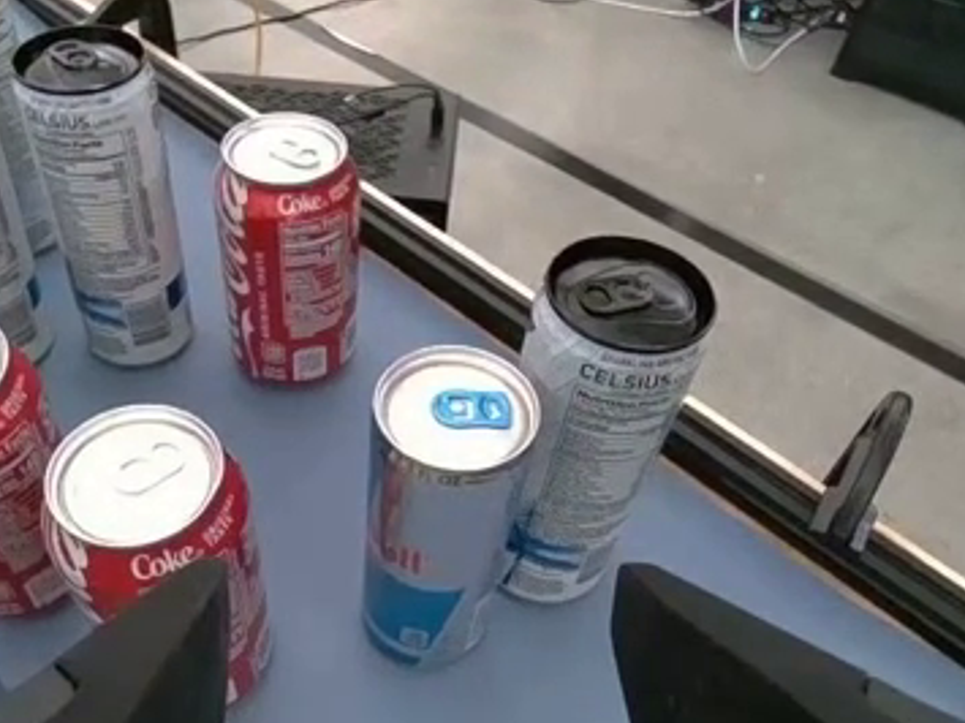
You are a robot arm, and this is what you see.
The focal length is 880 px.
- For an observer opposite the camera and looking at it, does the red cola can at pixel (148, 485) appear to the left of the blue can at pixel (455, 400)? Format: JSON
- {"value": "no"}
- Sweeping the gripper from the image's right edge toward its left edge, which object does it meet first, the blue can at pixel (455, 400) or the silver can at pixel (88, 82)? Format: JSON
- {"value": "the blue can"}
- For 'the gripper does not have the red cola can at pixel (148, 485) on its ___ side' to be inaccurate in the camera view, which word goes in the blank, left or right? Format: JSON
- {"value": "left"}
